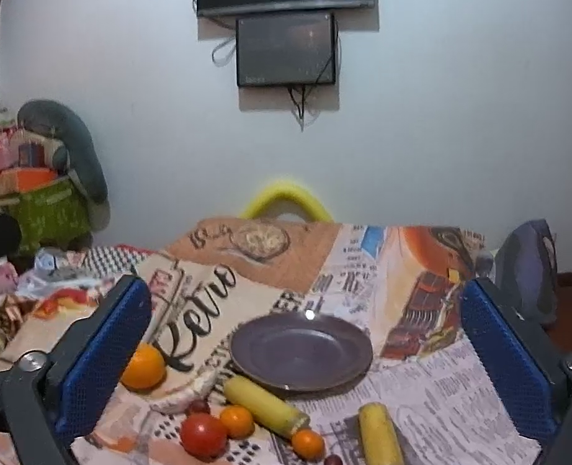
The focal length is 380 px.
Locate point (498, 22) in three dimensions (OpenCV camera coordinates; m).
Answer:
(0.886, -0.842, 1.235)

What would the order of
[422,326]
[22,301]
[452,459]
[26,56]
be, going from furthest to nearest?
[26,56]
[22,301]
[422,326]
[452,459]

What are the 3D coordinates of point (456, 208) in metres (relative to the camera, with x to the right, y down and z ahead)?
(0.730, -0.086, 1.536)

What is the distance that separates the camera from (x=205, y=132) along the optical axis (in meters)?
1.581

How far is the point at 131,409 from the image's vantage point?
0.407 metres

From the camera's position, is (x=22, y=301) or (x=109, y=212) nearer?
(x=22, y=301)

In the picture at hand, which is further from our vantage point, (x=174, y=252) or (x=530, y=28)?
(x=530, y=28)

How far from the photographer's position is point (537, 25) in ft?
3.947

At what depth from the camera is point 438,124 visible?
1.427 metres

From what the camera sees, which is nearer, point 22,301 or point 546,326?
point 22,301

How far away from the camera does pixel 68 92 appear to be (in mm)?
1603

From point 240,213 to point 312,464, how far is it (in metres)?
1.391

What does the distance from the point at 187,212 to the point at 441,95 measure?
1214mm

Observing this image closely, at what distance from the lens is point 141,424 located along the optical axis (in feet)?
1.254

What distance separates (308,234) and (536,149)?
3.971ft

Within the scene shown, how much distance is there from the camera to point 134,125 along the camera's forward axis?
63.49 inches

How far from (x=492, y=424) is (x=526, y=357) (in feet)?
1.238

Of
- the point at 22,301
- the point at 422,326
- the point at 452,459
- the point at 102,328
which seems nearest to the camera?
the point at 102,328

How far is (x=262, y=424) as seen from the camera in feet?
1.308

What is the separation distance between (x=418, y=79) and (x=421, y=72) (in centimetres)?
2.9

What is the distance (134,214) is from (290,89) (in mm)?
943

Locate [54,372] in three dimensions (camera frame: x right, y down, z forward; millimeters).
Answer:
(-54, 34, 74)

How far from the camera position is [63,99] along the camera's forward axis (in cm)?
161.8
